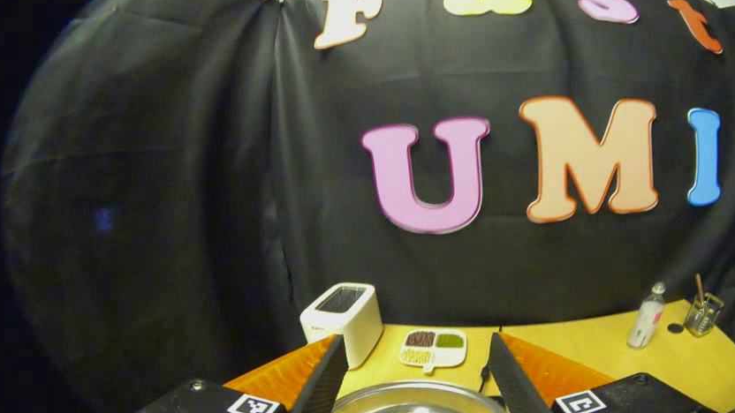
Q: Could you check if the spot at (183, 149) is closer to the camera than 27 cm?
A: no
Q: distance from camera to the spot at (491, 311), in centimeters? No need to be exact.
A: From the viewpoint of this photo, the spot at (491, 311) is 67 cm away.
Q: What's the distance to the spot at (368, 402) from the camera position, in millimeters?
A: The distance from the camera to the spot at (368, 402) is 363 mm.
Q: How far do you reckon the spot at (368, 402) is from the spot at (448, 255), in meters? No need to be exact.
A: The Euclidean distance from the spot at (368, 402) to the spot at (448, 255) measures 0.46 m.
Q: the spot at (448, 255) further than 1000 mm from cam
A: no
